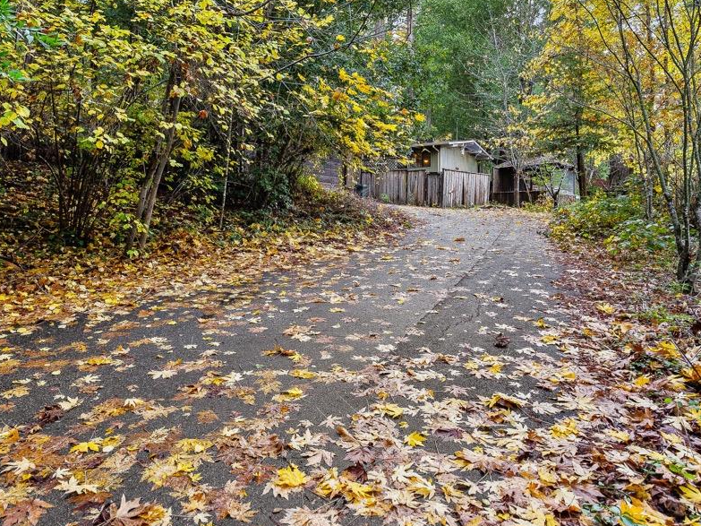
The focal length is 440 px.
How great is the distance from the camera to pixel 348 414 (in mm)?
3195

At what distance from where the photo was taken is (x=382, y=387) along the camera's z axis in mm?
3592

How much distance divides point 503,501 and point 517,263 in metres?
6.35

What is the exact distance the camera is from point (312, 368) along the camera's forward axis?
3868 millimetres

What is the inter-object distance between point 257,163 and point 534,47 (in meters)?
18.3

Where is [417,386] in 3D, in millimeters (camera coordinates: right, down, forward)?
(494, 953, 3637)

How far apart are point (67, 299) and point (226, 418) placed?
11.5ft

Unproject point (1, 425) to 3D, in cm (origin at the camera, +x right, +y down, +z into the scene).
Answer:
(-233, 107, 277)

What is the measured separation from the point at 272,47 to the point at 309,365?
4.86 m

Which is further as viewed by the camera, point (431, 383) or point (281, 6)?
point (281, 6)

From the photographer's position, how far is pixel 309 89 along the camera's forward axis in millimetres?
8525

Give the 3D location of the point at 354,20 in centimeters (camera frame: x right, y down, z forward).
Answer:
(4, -513, 898)

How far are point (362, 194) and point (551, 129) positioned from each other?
821cm

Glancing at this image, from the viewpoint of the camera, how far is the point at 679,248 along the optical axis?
6.05 metres

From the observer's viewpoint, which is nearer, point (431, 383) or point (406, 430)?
point (406, 430)

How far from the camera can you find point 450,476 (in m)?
2.64

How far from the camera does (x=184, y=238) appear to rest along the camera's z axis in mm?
8116

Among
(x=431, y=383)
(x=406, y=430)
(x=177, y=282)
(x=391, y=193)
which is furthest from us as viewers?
(x=391, y=193)

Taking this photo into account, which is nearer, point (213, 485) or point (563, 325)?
point (213, 485)

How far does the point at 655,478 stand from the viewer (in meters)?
2.66

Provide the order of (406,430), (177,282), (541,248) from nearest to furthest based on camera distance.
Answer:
(406,430) < (177,282) < (541,248)

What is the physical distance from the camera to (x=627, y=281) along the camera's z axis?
6.72 metres

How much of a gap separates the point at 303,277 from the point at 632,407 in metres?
4.68
